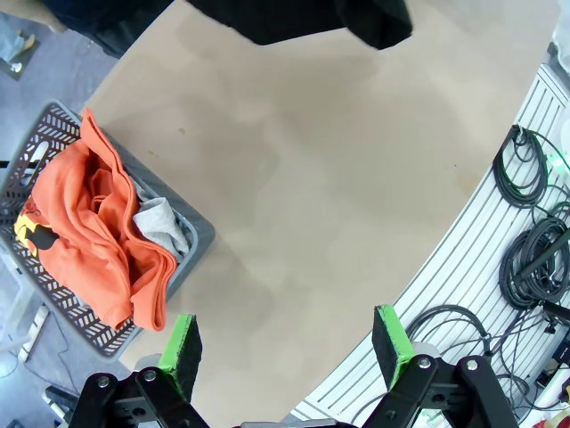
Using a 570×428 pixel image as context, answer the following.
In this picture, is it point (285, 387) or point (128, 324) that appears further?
point (285, 387)

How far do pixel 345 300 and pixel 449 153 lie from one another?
27.6 cm

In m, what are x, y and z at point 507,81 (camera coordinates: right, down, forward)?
(0.399, -0.239, 0.443)

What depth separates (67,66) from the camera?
4.480 ft

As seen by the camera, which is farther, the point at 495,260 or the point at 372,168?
the point at 495,260

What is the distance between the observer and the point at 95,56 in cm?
135.8

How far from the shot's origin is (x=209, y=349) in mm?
461

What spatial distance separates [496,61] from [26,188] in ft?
2.70

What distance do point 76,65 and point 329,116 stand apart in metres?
1.65

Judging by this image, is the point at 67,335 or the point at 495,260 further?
the point at 67,335

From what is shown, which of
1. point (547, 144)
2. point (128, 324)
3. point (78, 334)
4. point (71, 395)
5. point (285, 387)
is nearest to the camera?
point (78, 334)

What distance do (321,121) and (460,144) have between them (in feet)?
0.74

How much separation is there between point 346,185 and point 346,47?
0.22 metres

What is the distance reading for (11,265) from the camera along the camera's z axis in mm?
1247

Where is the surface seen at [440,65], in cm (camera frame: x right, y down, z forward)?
(25.6, -24.5, 44.6)

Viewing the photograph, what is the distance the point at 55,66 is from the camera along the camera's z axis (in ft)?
4.49

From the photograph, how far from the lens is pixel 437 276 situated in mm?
593

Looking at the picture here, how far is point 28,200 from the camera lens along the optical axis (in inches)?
14.98

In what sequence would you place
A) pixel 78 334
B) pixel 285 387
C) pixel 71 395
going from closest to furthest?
pixel 78 334 < pixel 285 387 < pixel 71 395

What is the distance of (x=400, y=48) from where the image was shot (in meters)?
0.45

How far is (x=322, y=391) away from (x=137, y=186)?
1.771 feet

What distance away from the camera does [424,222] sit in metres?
0.45

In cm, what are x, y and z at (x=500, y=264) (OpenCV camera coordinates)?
(47.3, 10.8, 59.1)
